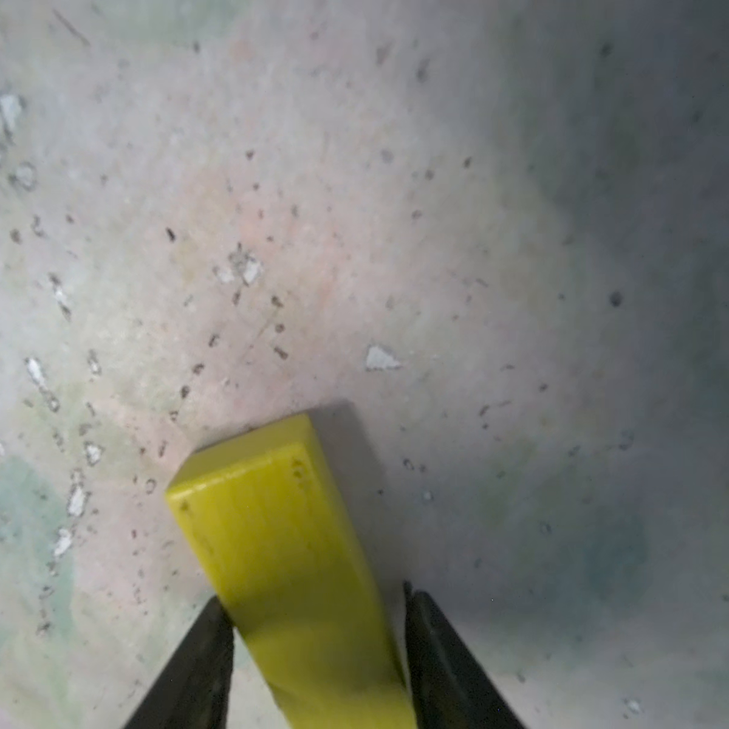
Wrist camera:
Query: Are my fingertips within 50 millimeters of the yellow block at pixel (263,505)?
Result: Yes
